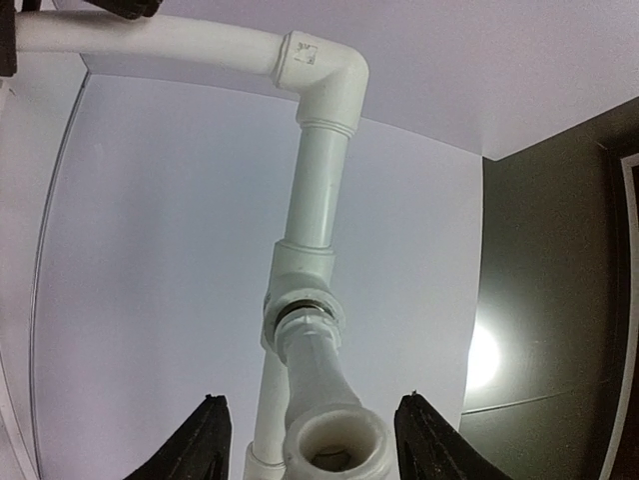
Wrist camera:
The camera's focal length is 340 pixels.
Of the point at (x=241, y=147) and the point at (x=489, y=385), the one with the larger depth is the point at (x=489, y=385).
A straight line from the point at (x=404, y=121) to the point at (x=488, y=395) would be 0.727 meters long.
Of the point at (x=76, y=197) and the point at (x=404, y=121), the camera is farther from the point at (x=404, y=121).
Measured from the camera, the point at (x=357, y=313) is 0.652 meters away.
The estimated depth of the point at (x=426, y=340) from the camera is 0.688 meters.
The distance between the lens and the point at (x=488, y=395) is 0.775 meters.
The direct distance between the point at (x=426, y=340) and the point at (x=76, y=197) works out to 0.758 meters.
